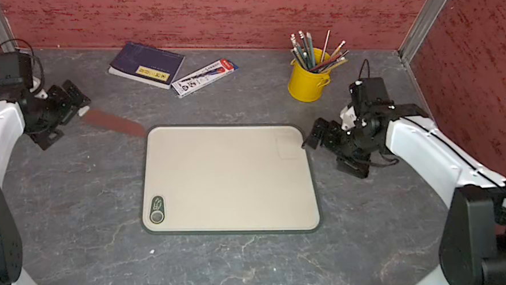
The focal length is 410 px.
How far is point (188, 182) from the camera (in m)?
0.950
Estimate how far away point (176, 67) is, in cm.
118.3
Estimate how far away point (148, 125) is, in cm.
107.0
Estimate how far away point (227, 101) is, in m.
1.121
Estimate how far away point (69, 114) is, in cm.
80.2
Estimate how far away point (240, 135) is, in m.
1.048
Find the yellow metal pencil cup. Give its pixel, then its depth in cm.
(302, 81), 106.0 cm
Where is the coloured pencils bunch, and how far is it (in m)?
(302, 48), 1.072 m
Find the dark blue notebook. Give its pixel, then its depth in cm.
(156, 67), 117.6 cm
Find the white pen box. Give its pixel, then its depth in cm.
(215, 71), 116.8 cm
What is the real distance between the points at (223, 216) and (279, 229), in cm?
12.3
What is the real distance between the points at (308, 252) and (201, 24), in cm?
66.0
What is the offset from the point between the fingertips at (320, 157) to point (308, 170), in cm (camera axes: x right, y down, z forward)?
-1.0, 4.2, 5.8
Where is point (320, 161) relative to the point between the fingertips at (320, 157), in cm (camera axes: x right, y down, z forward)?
2.6, 2.4, 8.2
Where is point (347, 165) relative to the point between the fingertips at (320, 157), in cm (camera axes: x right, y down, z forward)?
2.5, 0.2, -9.1
